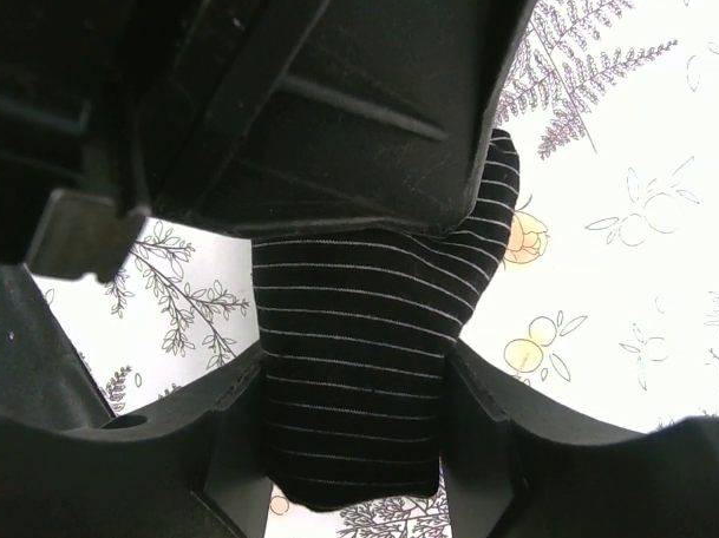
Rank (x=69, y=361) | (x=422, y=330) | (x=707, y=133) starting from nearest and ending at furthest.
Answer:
1. (x=422, y=330)
2. (x=707, y=133)
3. (x=69, y=361)

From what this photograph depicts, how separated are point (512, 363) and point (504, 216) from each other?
0.058 m

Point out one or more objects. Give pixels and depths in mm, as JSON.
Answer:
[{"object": "underwear", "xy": [352, 379], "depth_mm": 103}]

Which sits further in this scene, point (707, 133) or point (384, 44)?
point (707, 133)

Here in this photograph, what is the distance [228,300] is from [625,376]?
13.3 cm

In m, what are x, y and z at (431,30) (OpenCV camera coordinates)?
(0.010, -0.034, 0.066)

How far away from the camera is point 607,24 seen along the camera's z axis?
13.5cm

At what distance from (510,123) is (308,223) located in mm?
92

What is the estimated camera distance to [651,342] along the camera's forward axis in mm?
145

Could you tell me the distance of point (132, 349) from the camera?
16.4 centimetres

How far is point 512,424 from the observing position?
0.072 m

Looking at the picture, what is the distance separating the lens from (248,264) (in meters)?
0.156

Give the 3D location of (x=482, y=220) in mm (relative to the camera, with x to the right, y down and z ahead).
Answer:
(30, -12, 112)

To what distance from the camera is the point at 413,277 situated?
104 millimetres

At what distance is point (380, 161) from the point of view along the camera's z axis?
7.9cm

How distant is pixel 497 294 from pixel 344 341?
0.219ft

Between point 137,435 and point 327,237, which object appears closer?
point 137,435

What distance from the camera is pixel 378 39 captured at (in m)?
0.063
